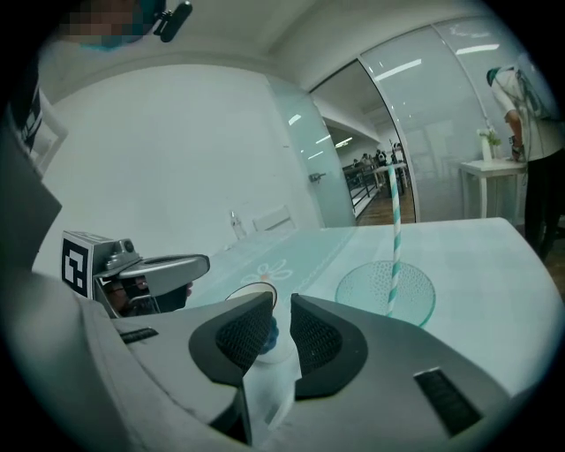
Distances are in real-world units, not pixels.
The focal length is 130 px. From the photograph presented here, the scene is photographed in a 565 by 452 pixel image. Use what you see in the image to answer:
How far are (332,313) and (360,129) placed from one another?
439.5 centimetres

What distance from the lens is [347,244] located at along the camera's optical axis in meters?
0.336

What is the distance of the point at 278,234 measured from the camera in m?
0.681

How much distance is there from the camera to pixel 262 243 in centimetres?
63.7

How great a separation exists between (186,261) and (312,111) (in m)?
2.105

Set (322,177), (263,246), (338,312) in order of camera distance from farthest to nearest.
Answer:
(322,177) > (263,246) > (338,312)

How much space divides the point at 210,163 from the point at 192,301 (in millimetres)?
840

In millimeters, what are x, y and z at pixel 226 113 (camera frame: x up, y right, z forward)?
(921, -465, 854)

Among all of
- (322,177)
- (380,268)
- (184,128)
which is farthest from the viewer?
(322,177)

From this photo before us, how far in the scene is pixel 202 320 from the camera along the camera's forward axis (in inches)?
2.06

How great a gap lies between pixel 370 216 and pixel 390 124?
9.663 ft

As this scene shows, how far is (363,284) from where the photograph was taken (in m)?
0.104

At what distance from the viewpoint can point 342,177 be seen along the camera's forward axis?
5.594 feet

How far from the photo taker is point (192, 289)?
15.90 inches

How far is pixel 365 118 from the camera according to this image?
3.036m

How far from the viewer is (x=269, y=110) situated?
1.123m

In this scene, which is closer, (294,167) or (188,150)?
(188,150)

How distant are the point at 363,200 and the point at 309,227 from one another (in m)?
2.636

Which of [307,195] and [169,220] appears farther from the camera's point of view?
[307,195]

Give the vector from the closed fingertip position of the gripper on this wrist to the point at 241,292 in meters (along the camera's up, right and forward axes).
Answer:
(-0.033, -0.046, 0.049)

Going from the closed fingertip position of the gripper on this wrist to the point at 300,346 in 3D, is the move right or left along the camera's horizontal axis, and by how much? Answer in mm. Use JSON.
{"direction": "right", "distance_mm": 21}

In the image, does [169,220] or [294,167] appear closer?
[169,220]

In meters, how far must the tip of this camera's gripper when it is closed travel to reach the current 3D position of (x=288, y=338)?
0.122

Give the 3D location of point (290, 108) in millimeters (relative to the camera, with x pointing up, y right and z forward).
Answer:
(1301, 86, 1193)

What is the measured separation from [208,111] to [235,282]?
121.1 cm

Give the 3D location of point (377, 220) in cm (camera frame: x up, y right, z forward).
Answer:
(9.1, 165.2, 205.2)

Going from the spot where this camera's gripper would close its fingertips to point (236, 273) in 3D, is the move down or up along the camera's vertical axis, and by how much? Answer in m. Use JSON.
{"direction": "down", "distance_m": 0.110}
